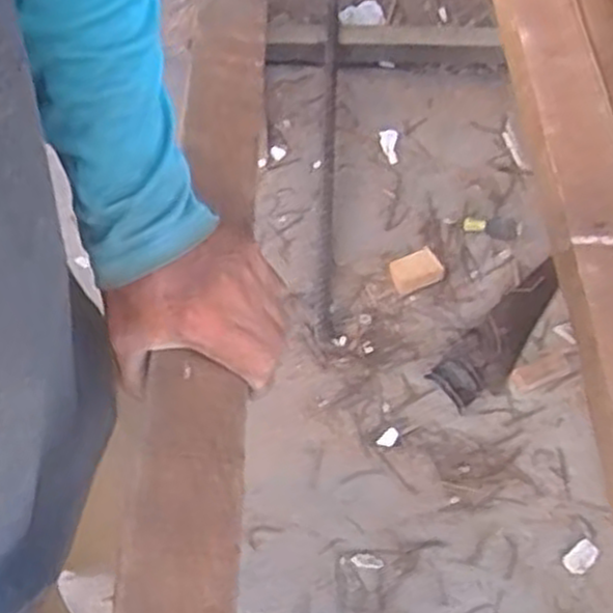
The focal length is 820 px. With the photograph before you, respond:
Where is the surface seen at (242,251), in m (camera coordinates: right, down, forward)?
(-0.041, -0.034, 0.516)

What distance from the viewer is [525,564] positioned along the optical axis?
1.25 meters

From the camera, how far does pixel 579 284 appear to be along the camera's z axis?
1.841 feet

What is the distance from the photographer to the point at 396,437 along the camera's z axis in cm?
135.5

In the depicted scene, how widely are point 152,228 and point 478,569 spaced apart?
948 mm

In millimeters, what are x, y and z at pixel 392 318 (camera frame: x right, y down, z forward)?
(156, 24, 1508)

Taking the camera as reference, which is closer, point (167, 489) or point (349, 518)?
point (167, 489)

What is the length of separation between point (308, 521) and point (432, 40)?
1.26 meters

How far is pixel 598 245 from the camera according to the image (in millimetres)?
574

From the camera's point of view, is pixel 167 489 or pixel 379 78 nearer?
pixel 167 489

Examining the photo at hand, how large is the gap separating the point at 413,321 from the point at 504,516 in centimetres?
39.0

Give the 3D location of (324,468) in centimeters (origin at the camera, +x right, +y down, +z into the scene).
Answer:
(2.9, 26.5, 132.3)

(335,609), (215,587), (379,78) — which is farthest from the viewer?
(379,78)

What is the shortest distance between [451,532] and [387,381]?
28.5cm

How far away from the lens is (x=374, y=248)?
1.60m

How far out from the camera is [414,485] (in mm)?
1308

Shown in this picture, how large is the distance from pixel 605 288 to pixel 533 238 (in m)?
1.08

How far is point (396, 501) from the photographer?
129.1 cm

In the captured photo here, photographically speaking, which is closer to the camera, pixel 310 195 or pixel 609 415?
pixel 609 415

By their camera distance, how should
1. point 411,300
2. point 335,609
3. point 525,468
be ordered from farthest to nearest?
1. point 411,300
2. point 525,468
3. point 335,609

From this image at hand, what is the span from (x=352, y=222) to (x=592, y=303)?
110.0 cm

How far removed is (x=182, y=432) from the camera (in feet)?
1.50

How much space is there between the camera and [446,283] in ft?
5.15
